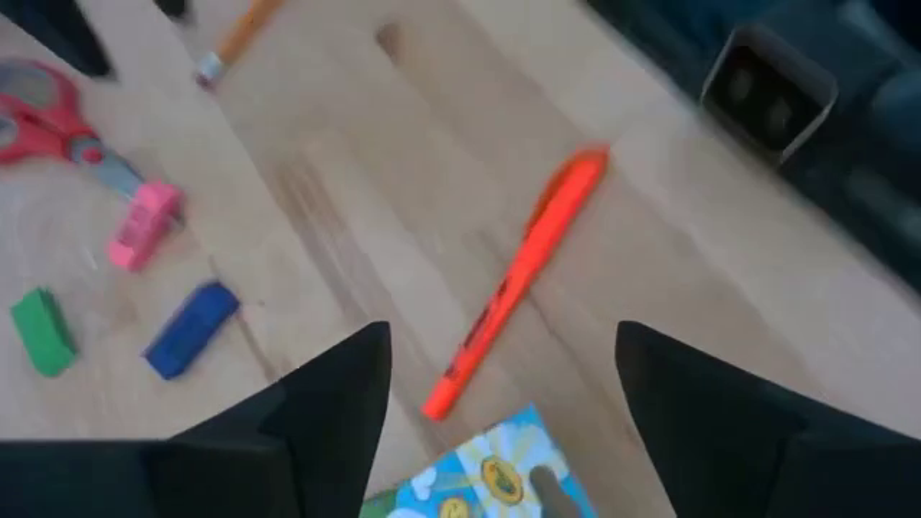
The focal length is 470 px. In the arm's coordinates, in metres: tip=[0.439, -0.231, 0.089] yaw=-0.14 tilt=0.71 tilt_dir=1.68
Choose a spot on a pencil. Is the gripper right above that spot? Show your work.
Pencil: at (246, 28)
Going straight down, the gripper lands at: (534, 380)
Gap right in the picture ~ -0.161 m
Gap up in the picture ~ 0.210 m
Picture right, in the arm's axes = (cos(yaw), sin(yaw)) = (cos(-0.14), sin(-0.14)) = (0.990, -0.140)
Picture up, in the arm's axes = (-sin(yaw), cos(yaw)) = (0.140, 0.990)
Move = gap right * picture right + gap up * picture up = -0.161 * (0.990, -0.140) + 0.210 * (0.140, 0.990) = (-0.130, 0.230) m
Target = tip + move = (0.439, -0.231) + (-0.130, 0.230) = (0.309, -0.001) m
Length of the move = sqrt((-0.130)**2 + 0.230**2) = 0.264 m
Lined up (within 0.02 m)? 0.264 >= 0.02, so no
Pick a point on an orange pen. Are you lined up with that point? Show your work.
Orange pen: at (518, 281)
Going straight down, the gripper lands at: (534, 380)
Gap right in the picture ~ -0.004 m
Gap up in the picture ~ 0.040 m
Picture right, in the arm's axes = (cos(yaw), sin(yaw)) = (cos(-0.14), sin(-0.14)) = (0.990, -0.140)
Picture up, in the arm's axes = (-sin(yaw), cos(yaw)) = (0.140, 0.990)
Move = gap right * picture right + gap up * picture up = -0.004 * (0.990, -0.140) + 0.040 * (0.140, 0.990) = (0.002, 0.040) m
Target = tip + move = (0.439, -0.231) + (0.002, 0.040) = (0.441, -0.191) m
Length of the move = sqrt(0.002**2 + 0.040**2) = 0.040 m
Lined up (within 0.02 m)? 0.040 >= 0.02, so no
